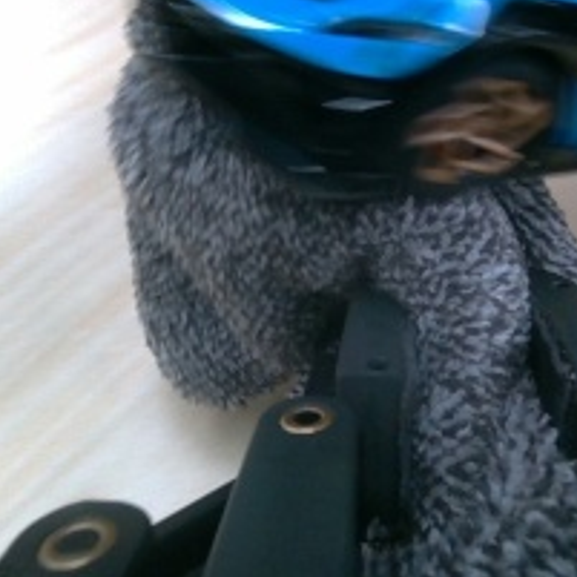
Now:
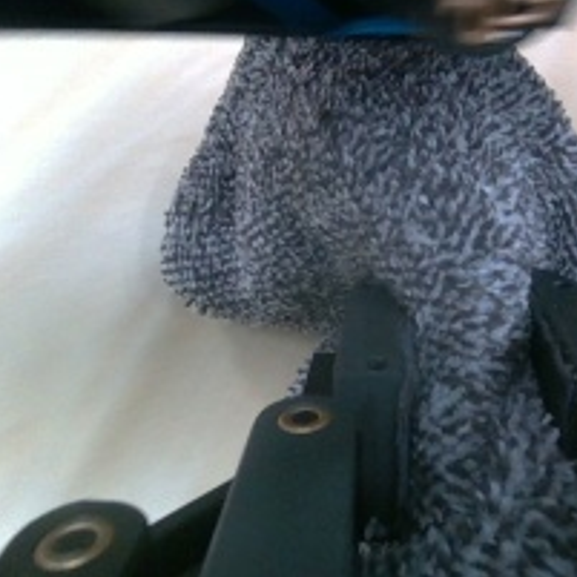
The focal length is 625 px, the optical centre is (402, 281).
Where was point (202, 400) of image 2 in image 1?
hidden
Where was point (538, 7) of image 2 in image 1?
moved
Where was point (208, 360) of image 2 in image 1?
hidden
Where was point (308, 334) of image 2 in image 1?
hidden
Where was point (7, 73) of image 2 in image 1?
hidden
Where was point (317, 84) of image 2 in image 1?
moved
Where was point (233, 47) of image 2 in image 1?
hidden
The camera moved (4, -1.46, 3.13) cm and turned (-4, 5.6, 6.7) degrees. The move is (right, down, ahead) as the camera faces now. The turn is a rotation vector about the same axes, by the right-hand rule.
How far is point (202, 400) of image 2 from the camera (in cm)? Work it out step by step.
In image 1: hidden, so can't triangulate
Depth by eye: about 13.8 cm
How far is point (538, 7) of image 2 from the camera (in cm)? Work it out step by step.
In image 1: it moved, so can't triangulate
Depth by eye: about 7.9 cm
